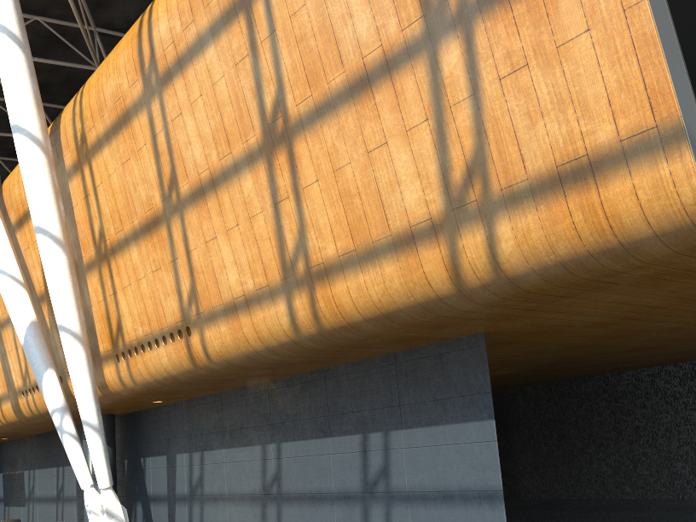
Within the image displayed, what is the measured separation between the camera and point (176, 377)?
11.8 meters

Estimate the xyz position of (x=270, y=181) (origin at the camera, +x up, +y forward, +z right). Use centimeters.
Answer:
(93, 894, -91)

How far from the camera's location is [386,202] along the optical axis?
7570 millimetres

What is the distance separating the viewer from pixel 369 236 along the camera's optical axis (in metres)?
7.82

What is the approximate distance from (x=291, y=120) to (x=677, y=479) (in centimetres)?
1419

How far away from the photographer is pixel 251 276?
376 inches

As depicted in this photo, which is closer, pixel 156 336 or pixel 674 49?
pixel 674 49

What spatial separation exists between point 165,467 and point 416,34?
1151 centimetres

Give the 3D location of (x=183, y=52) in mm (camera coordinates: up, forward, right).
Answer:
(2664, 9886, -2108)

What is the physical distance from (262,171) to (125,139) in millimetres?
3427

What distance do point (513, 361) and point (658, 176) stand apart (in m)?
7.59

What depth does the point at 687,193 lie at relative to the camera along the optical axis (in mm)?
5372

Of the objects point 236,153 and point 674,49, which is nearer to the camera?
point 674,49

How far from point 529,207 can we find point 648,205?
1.02 meters

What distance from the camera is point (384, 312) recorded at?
799 centimetres

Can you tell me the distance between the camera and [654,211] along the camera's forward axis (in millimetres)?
5574

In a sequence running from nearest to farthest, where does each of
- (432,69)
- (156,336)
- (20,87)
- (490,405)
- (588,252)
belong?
(588,252) < (432,69) < (490,405) < (156,336) < (20,87)

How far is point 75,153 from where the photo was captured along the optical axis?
12.9 m

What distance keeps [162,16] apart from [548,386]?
1488 cm

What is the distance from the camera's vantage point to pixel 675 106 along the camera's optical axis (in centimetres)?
534

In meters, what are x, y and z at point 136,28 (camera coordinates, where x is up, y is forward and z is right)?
(3.27, 10.90, -2.98)

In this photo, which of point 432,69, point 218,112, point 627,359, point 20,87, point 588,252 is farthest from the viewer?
point 627,359

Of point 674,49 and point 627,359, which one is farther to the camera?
point 627,359
